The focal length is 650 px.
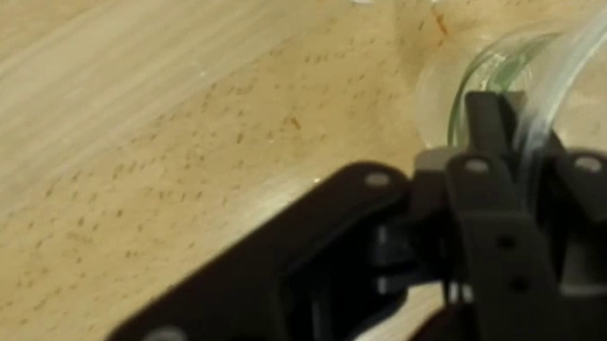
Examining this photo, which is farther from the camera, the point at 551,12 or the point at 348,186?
the point at 551,12

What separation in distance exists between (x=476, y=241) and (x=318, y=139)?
168 mm

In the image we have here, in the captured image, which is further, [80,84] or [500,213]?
[80,84]

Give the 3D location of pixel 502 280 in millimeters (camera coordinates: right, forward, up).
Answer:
(27, 87, -15)

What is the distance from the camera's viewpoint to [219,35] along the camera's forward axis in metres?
0.243

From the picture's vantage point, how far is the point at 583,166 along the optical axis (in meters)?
0.123

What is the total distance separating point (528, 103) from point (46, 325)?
21.7 centimetres

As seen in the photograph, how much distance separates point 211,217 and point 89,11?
8.9 cm

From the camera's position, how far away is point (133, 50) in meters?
0.243

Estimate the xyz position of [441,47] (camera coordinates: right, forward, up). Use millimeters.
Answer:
(54, 250, 48)

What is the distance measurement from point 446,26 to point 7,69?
16.0 centimetres

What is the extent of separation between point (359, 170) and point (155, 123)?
5.75 inches

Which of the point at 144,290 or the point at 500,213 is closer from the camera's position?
the point at 500,213

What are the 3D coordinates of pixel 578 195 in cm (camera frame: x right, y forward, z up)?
(5.0, 11.4, -0.5)

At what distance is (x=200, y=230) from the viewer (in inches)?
10.61

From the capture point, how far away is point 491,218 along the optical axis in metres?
0.100

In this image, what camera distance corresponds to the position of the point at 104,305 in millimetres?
278

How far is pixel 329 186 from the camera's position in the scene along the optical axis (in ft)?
0.398

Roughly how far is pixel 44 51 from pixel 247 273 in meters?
0.174

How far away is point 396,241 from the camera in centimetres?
12.0

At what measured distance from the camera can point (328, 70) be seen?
0.250 meters
